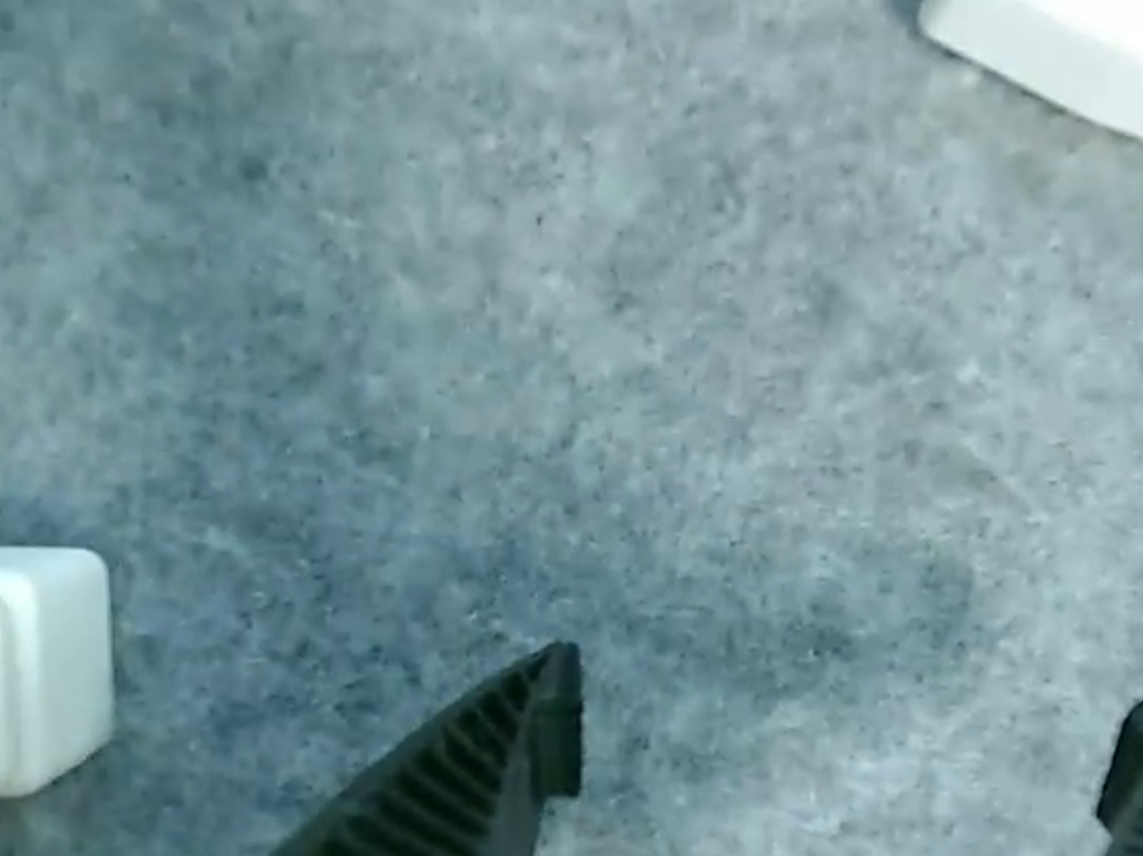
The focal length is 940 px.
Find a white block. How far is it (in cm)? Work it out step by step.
Location: (32, 670)
Opposite edges: (40, 547), (40, 787)
Span in pixels = 787 - 547 = 240 px
Real span ≈ 3.2 cm
Depth = focal length * real span / span in pixels = 940 * 3.2 / 240 = 12.5 cm
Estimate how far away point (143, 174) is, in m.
0.153
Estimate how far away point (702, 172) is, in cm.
15.6
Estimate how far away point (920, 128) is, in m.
0.159
